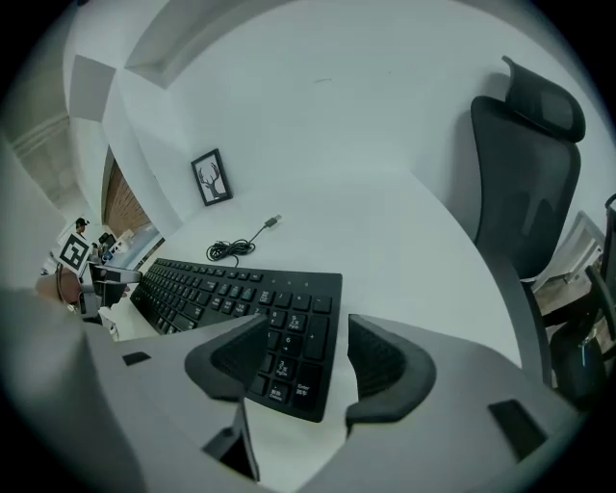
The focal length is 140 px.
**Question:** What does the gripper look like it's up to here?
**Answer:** It looks like the open gripper is reaching over a keyboard, maybe to pick it up or press keys.

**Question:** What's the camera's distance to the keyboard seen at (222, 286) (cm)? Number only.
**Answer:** 15.6

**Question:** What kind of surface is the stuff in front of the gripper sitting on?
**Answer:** It's all sitting on a plain white tabletop.

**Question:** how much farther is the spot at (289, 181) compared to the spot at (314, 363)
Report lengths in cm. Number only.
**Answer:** 38.0

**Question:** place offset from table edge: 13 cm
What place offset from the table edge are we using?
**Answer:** The place offset from the table edge is 13 cm.

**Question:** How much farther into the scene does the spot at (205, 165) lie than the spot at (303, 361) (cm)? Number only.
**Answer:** 37.2

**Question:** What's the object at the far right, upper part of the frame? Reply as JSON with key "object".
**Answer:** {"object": "black office chair with a headrest"}

